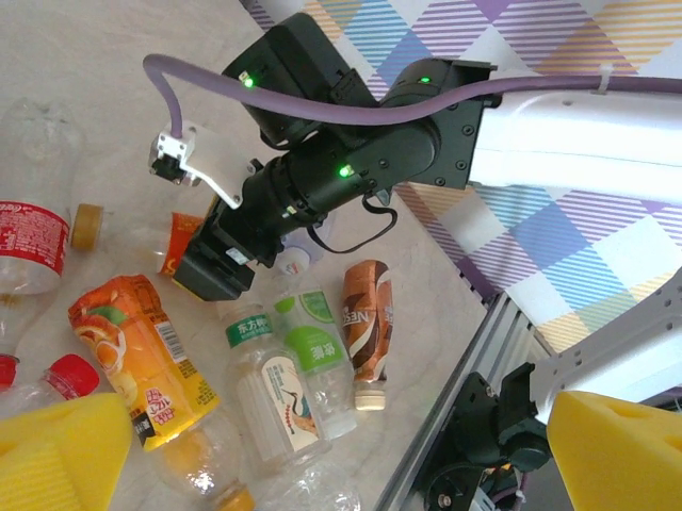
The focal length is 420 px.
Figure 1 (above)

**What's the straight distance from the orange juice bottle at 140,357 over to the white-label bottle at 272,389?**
about 107 mm

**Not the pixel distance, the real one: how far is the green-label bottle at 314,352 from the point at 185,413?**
about 131 mm

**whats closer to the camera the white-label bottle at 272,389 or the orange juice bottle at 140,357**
the orange juice bottle

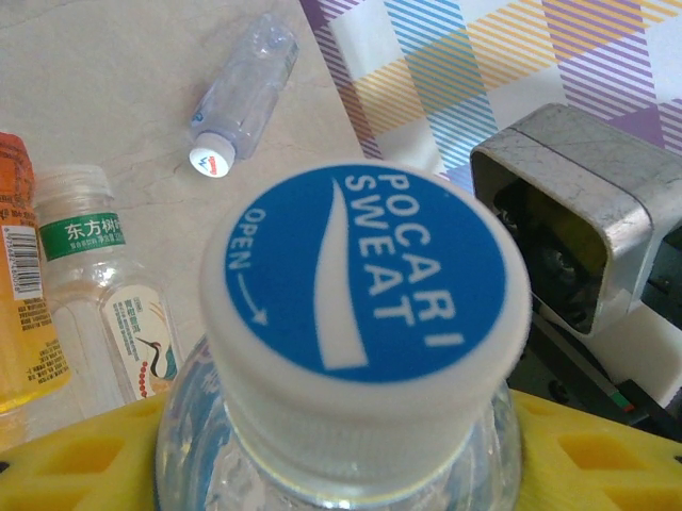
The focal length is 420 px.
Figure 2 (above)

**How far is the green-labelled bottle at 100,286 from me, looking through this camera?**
about 216 mm

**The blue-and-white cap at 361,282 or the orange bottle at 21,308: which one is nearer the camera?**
the blue-and-white cap

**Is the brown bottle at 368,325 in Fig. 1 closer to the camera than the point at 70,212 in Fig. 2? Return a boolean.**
false

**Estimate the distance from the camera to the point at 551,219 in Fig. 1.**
about 655 mm

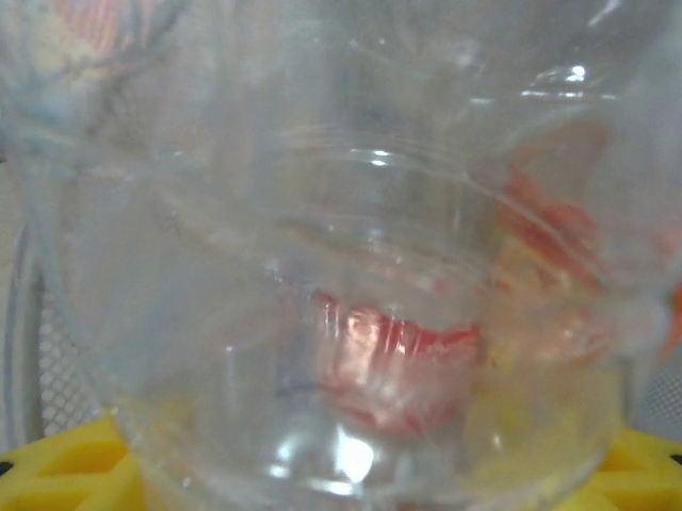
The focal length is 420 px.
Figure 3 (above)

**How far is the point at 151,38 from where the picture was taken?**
about 252 mm

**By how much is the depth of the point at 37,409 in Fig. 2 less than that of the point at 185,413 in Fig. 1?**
70 mm

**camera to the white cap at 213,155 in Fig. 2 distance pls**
about 319 mm

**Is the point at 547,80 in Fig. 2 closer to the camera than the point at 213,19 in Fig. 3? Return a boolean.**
false

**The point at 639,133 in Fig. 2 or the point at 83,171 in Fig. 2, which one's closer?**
the point at 83,171 in Fig. 2

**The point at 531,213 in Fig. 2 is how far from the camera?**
about 96 mm

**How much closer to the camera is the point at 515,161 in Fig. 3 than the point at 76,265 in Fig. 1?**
104 mm

